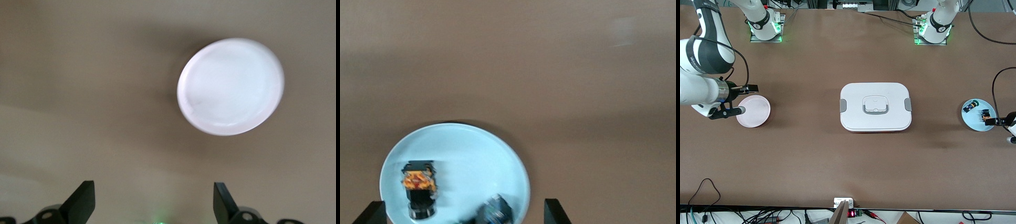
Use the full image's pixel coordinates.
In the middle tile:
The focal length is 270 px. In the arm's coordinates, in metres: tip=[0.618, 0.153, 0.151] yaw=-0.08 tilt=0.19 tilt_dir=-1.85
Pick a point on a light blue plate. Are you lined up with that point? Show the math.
Light blue plate: pixel (462, 153)
Where the gripper would land: (480, 118)
Error right in the picture ≈ -0.023 m
Error up in the picture ≈ -0.045 m
Picture right, in the arm's axes = (cos(yaw), sin(yaw)) = (cos(-0.08), sin(-0.08)) = (0.997, -0.080)
Picture up, in the arm's axes = (-sin(yaw), cos(yaw)) = (0.080, 0.997)
Move = error right * picture right + error up * picture up = -0.023 * (0.997, -0.080) + (-0.045) * (0.080, 0.997) = (-0.027, -0.043) m
Target = tip + move = (0.618, 0.153) + (-0.027, -0.043) = (0.591, 0.110) m
Length of the move = sqrt((-0.027)^2 + (-0.043)^2) = 0.051 m
Lined up (within 0.02 m)? 0.051 >= 0.02, so no
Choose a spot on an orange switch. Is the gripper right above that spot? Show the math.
Orange switch: pixel (420, 188)
Where the gripper would land: (480, 118)
Error right in the picture ≈ -0.071 m
Error up in the picture ≈ -0.076 m
Picture right, in the arm's axes = (cos(yaw), sin(yaw)) = (cos(-0.08), sin(-0.08)) = (0.997, -0.080)
Picture up, in the arm's axes = (-sin(yaw), cos(yaw)) = (0.080, 0.997)
Move = error right * picture right + error up * picture up = -0.071 * (0.997, -0.080) + (-0.076) * (0.080, 0.997) = (-0.077, -0.070) m
Target = tip + move = (0.618, 0.153) + (-0.077, -0.070) = (0.541, 0.083) m
Length of the move = sqrt((-0.077)^2 + (-0.070)^2) = 0.104 m
Lined up (within 0.02 m)? 0.104 >= 0.02, so no
